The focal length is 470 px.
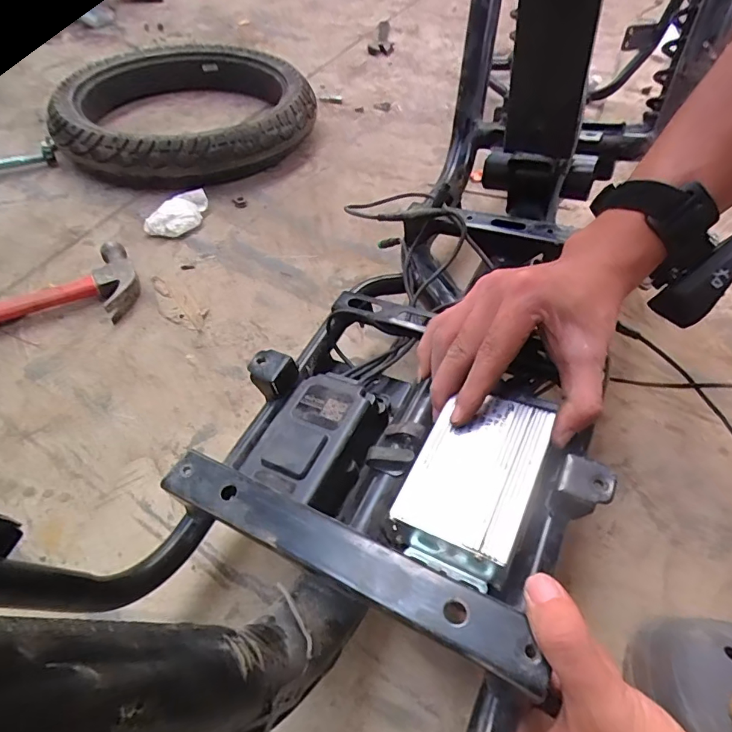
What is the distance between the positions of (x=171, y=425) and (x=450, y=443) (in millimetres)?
248

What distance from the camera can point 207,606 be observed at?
31.9cm

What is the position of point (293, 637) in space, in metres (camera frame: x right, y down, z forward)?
(-0.034, 0.126, 0.220)

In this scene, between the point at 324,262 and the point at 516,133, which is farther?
the point at 324,262

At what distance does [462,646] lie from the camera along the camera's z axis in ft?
0.700

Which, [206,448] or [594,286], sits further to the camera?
[206,448]

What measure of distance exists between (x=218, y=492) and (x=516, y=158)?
0.374 meters

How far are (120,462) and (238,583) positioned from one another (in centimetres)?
14.2

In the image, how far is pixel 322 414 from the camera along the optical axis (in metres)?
0.318

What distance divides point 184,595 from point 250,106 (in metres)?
0.769

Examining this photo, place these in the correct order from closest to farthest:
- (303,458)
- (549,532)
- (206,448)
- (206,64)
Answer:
(549,532) → (303,458) → (206,448) → (206,64)

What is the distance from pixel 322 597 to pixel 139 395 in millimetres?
267

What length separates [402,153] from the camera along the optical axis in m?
0.721

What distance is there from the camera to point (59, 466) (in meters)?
0.380

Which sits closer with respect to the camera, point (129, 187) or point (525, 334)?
point (525, 334)

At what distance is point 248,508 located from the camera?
0.887 feet

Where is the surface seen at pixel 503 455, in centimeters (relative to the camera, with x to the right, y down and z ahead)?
(7.9, 5.2, 27.4)

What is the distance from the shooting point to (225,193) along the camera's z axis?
0.627m

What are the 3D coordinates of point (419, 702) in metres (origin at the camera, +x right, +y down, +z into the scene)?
(0.033, 0.206, 0.290)

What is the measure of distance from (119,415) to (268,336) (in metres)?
0.150

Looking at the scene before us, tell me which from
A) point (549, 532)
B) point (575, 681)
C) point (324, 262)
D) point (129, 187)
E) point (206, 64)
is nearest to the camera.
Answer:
point (575, 681)

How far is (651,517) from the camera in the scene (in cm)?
37.0

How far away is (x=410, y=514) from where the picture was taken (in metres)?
0.259
